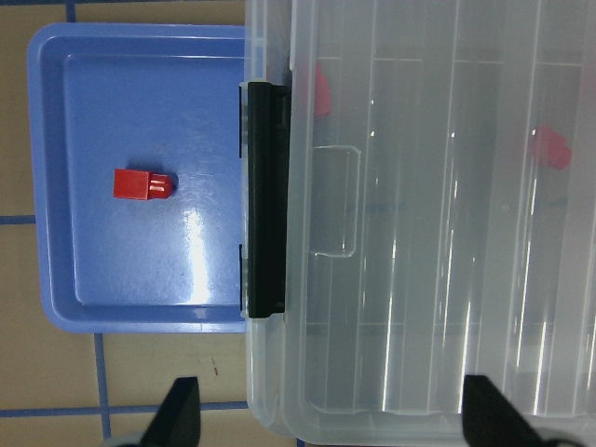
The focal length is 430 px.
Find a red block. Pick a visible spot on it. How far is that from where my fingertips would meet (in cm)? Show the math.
Where the fingertips would meet: pixel (333, 380), depth ≈ 16.0 cm
Red block: pixel (137, 185), depth ≈ 45.9 cm
Ahead = object depth − fingertip depth = 45.9 − 16.0 = 29.9 cm
Right of the fingertips ≈ -18.5 cm
Down from the fingertips ≈ -9.9 cm
Total distance = √(ahead² + right² + down²) = √(29.9² + (-18.5)² + (-9.9)²) = 36.5 cm
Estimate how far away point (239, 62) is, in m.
0.473
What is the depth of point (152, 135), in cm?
48.1
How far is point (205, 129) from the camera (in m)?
0.482
